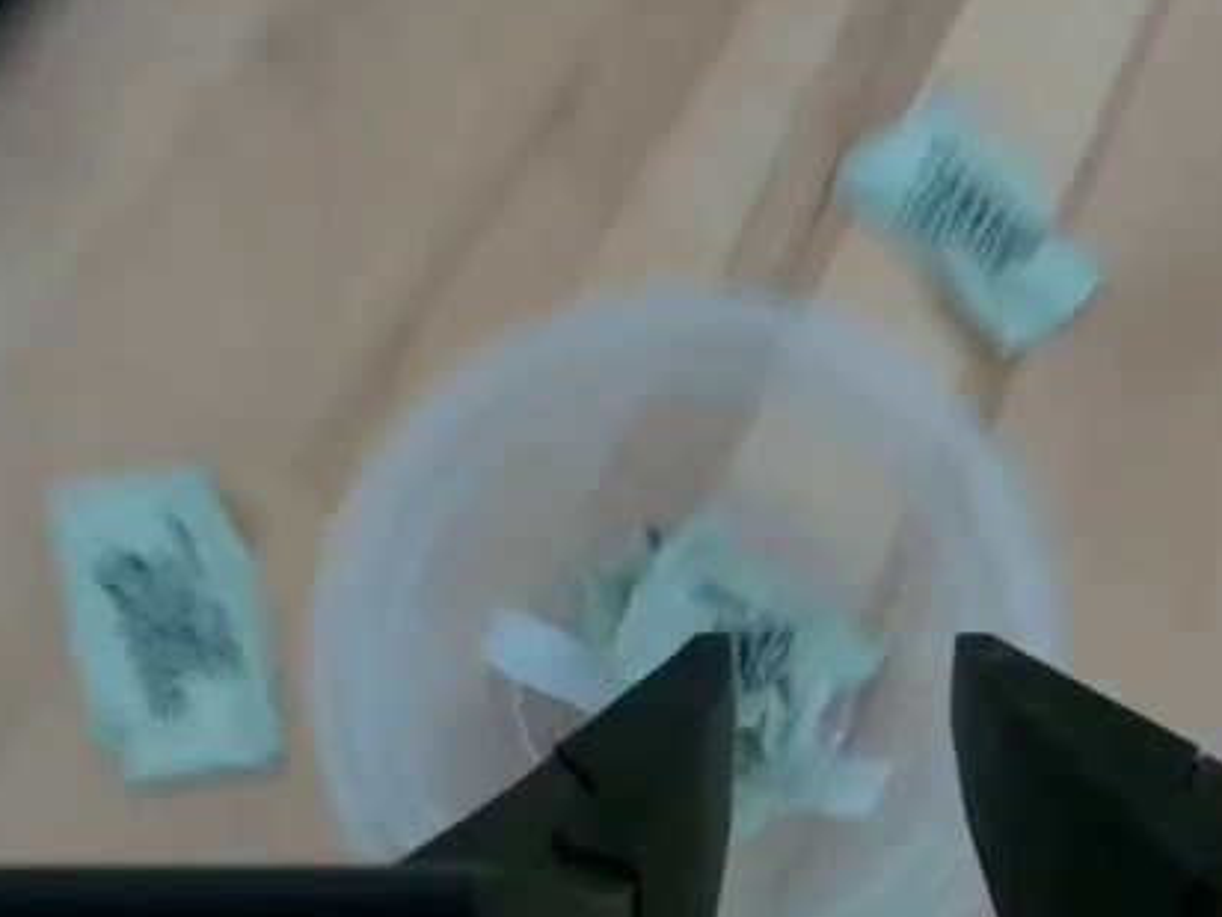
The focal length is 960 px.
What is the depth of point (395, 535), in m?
0.189
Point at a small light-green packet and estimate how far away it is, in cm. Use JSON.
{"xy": [929, 176], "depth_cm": 21.7}
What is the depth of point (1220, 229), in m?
0.225
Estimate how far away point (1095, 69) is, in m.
0.234
